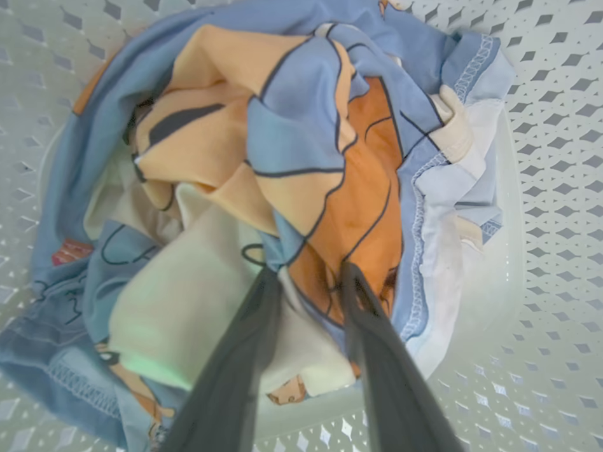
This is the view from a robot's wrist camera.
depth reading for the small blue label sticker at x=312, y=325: small blue label sticker not visible
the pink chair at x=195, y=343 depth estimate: not found
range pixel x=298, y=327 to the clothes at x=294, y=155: 4.6cm
